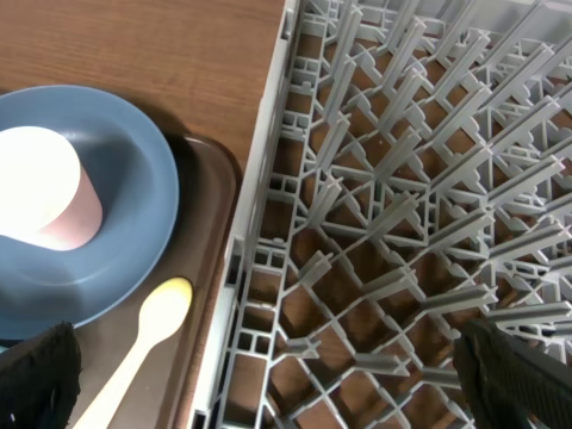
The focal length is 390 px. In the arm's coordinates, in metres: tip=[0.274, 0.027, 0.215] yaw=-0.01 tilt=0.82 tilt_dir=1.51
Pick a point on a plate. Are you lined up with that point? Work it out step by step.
Plate: pixel (4, 286)
Going straight down, the gripper lands at: (245, 365)
Error right in the image ≈ -0.192 m
Error up in the image ≈ 0.055 m
Image right, in the arm's axes = (cos(yaw), sin(yaw)) = (cos(-0.01), sin(-0.01)) = (1.000, -0.010)
Image up, in the arm's axes = (-sin(yaw), cos(yaw)) = (0.010, 1.000)
Move = error right · image right + error up · image up = -0.192 · (1.000, -0.010) + 0.055 · (0.010, 1.000) = (-0.191, 0.057) m
New position = tip + move = (0.274, 0.027) + (-0.191, 0.057) = (0.083, 0.084) m
Length of the move = √((-0.191)² + 0.057²) = 0.199 m
Lined up (within 0.02 m)? 0.199 ≥ 0.02, so no
